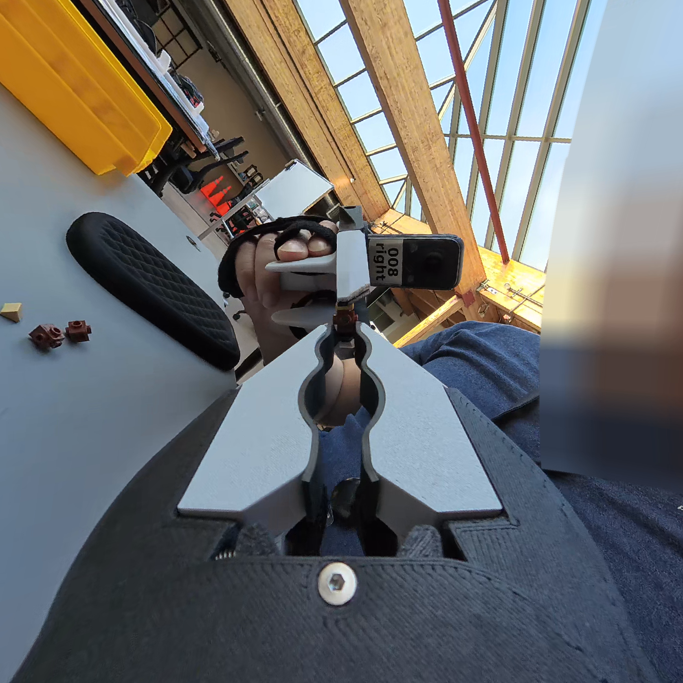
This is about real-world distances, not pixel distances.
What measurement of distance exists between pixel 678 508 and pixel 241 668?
0.274 metres

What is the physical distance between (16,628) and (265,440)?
0.100m

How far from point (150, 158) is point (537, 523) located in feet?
2.241

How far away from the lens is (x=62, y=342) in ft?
0.578

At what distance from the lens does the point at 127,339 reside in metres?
0.242

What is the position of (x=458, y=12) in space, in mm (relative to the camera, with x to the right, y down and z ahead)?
(1778, -4927, 5140)

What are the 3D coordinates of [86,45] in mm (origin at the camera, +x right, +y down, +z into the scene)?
(-265, -307, 363)

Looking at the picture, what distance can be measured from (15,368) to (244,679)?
0.592 ft

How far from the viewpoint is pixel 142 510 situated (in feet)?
0.209

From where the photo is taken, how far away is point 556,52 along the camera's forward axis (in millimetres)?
4765

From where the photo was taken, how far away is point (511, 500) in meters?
0.064

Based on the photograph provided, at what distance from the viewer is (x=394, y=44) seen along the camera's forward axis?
3.856m

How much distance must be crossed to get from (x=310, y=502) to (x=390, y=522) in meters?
0.018

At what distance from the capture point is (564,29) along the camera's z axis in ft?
15.067

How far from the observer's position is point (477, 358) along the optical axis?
34.4 cm

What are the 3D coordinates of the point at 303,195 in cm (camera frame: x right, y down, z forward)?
(-33.5, -129.7, 301.4)

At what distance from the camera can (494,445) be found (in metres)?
0.076
